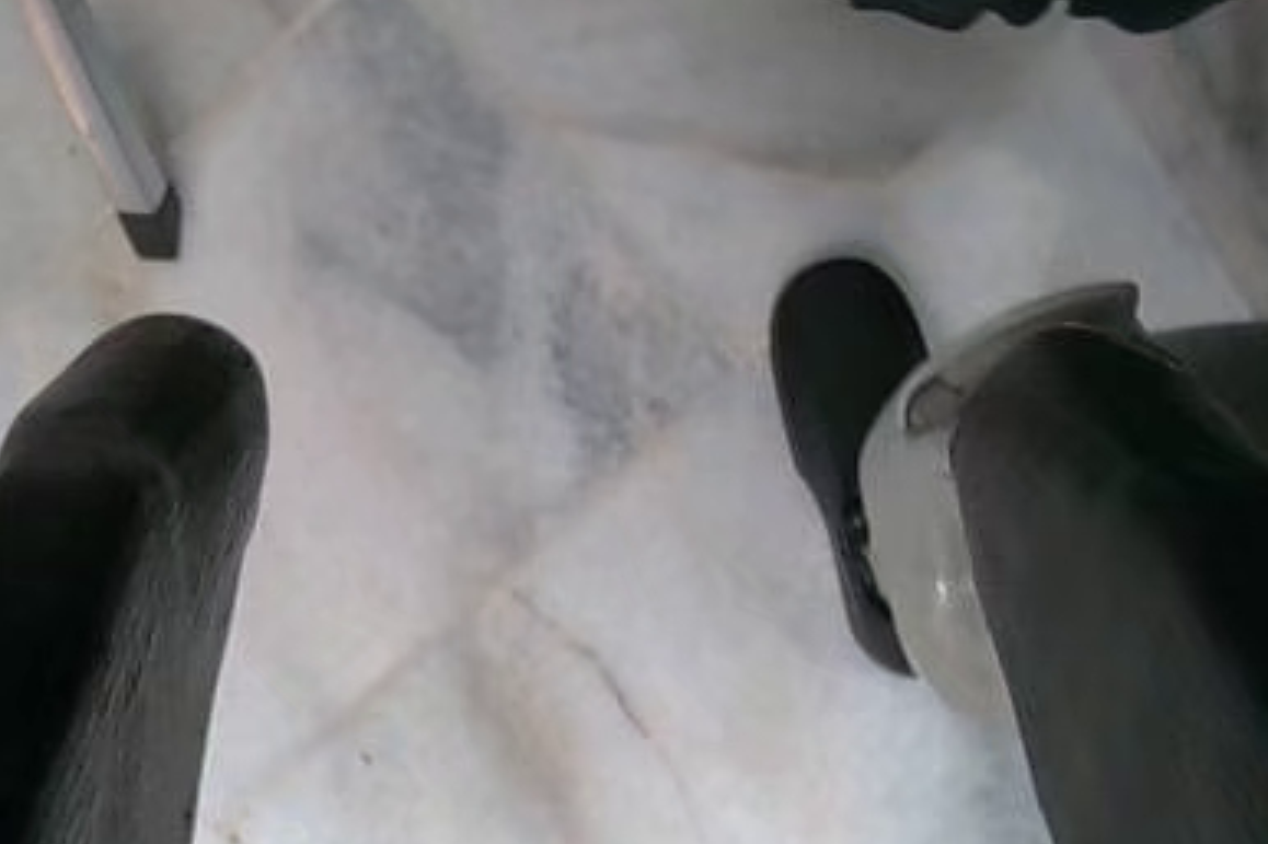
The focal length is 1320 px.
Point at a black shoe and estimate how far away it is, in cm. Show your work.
Position in the image: (845, 336)
Edges: (849, 261), (849, 622)
Span in the image = 622 - 261 = 361 px
Physical span: about 16.4 cm
Depth = focal length * physical span / span in the image = 1320 * 16.4 / 361 = 60.0 cm
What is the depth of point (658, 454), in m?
0.609
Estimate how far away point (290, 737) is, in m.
0.645
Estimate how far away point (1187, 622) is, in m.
0.070
